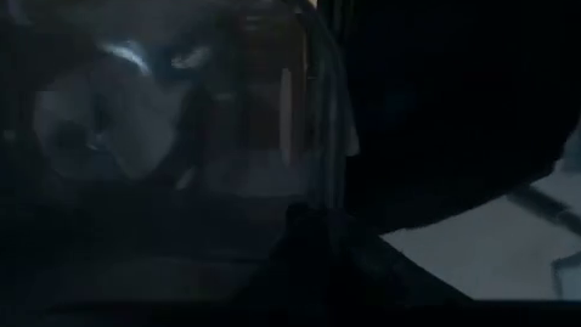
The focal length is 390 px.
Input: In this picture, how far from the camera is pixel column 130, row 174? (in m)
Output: 0.246 meters
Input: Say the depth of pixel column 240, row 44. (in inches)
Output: 9.2 inches
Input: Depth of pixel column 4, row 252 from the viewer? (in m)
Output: 0.242 meters
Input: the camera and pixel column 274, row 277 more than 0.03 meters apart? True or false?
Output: True
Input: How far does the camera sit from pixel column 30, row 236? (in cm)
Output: 24.2 centimeters
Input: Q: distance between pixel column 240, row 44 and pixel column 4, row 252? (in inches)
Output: 7.6 inches
